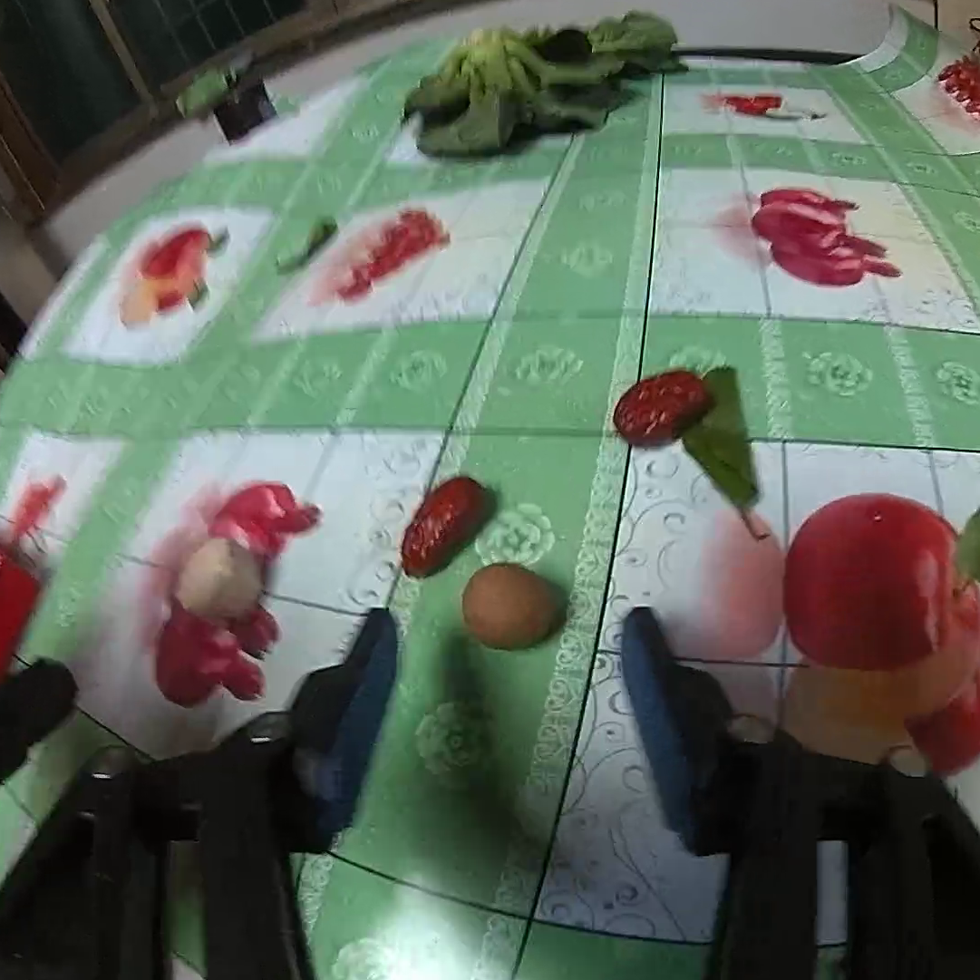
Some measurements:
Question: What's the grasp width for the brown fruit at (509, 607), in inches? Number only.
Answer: 0.9

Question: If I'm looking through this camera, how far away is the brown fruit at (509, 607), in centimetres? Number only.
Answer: 12.5

